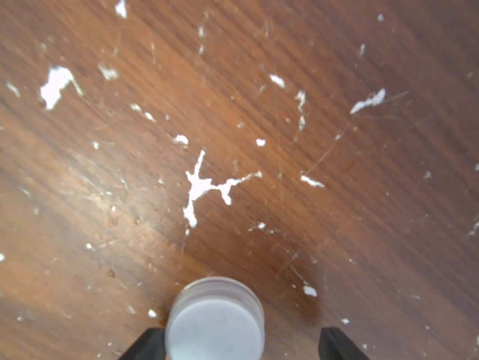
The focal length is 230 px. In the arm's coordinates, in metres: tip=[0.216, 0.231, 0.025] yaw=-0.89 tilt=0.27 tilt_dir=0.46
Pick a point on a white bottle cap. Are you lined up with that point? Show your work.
White bottle cap: at (215, 328)
Going straight down, the gripper lands at: (233, 341)
Error right in the picture ≈ -0.007 m
Error up in the picture ≈ 0.008 m
Picture right, in the arm's axes = (cos(yaw), sin(yaw)) = (cos(-0.89), sin(-0.89)) = (0.629, -0.777)
Picture up, in the arm's axes = (-sin(yaw), cos(yaw)) = (0.777, 0.629)
Move = error right × picture right + error up × picture up = -0.007 × (0.629, -0.777) + 0.008 × (0.777, 0.629) = (0.002, 0.010) m
Target = tip + move = (0.216, 0.231) + (0.002, 0.010) = (0.218, 0.241) m
Distance to move = √(0.002² + 0.010²) = 0.010 m
Lined up (within 0.02 m)? 0.010 < 0.02, so yes
